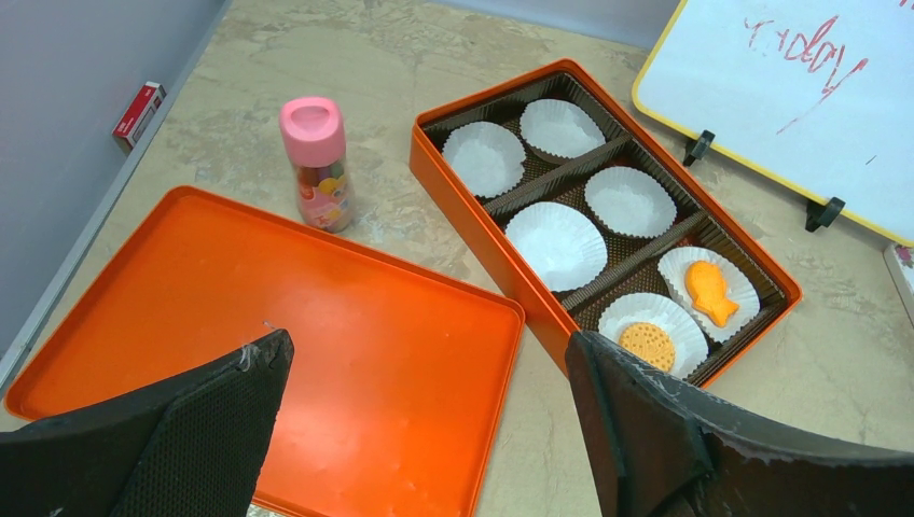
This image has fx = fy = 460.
<question>If a person looks straight into the lens, is the orange lid on their right side relative to the white paper cup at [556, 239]? Format: JSON</question>
<answer>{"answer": "yes"}</answer>
<question>Would the orange lid be left of centre in a horizontally flipped copy of this image? Format: JSON</question>
<answer>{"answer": "no"}</answer>
<question>If a tracker's offset is estimated x minus true x (rightward positive), and it put the estimate on the pink-capped bottle at [313, 129] when the truth was the white paper cup, is the offset negative or positive? Format: JSON</question>
<answer>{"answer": "negative"}</answer>
<question>To keep the orange cookie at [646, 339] from colliding with the pink-capped bottle at [313, 129], which sideways direction in the image should it not be moved, right or left? Format: JSON</question>
<answer>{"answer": "left"}</answer>
<question>Rotating the picture 90 degrees counterclockwise, which would sit farther left, the orange cookie or the white paper cup? Format: JSON</question>
<answer>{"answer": "the white paper cup"}</answer>
<question>If an object sitting exactly at the photo's centre swapped places with the orange cookie, which way would the orange cookie move, left or right? Format: JSON</question>
<answer>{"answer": "left"}</answer>
